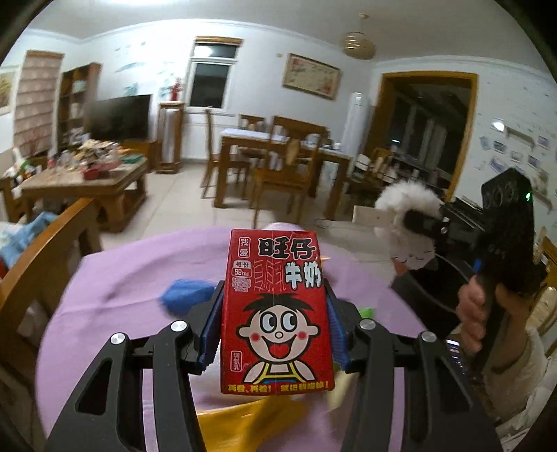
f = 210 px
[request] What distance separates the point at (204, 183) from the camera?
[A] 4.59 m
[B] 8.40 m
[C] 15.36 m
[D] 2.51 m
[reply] D
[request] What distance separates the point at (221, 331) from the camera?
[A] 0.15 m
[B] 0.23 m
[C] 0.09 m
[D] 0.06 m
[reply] C
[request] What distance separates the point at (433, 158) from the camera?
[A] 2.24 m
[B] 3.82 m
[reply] B
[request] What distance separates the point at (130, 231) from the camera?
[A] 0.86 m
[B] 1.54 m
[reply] B
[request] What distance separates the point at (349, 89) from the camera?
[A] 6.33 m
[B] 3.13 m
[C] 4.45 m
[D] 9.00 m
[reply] B
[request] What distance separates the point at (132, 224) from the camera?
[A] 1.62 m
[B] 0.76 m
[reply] A
